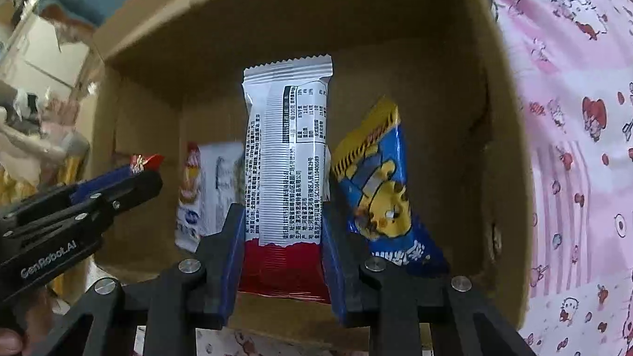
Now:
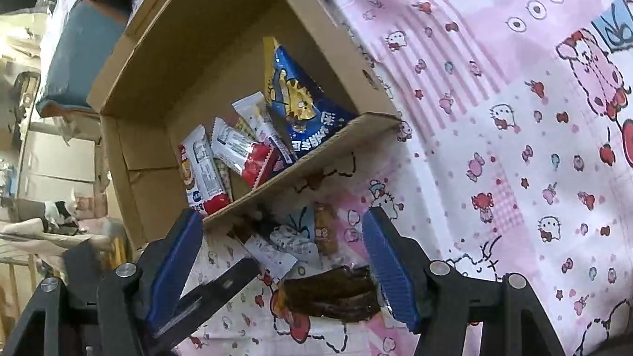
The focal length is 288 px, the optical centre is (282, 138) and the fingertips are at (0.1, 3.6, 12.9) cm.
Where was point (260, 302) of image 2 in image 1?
out of view
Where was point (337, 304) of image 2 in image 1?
out of view
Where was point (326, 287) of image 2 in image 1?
out of view
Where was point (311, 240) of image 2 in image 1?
[327, 349]
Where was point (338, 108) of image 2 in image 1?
[432, 244]
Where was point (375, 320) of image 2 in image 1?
out of view
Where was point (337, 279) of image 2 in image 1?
out of view
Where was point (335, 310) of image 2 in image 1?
out of view
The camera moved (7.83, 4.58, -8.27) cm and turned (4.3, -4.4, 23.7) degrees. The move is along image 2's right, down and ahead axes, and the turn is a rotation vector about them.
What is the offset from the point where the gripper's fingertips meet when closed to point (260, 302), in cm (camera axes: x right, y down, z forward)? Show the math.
Same point in image 1: out of view, so can't triangulate
Estimated depth: about 26.3 cm
Right of the camera: about -2.2 cm
Down from the camera: about 16.9 cm
From the fingertips = (right, down, depth) - fingertips = (-2.2, 16.9, 26.3) - (0.1, 3.6, 12.9) = (-2.3, 13.3, 13.4) cm
Between the fingers? no
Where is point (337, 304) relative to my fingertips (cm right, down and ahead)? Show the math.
Same point in image 1: out of view, so can't triangulate
Estimated depth: about 20.4 cm
Right of the camera: about 4.5 cm
Down from the camera: about 13.6 cm
From the fingertips = (right, down, depth) - fingertips = (4.5, 13.6, 20.4) - (0.1, 3.6, 12.9) = (4.4, 10.0, 7.5) cm
Between the fingers? no
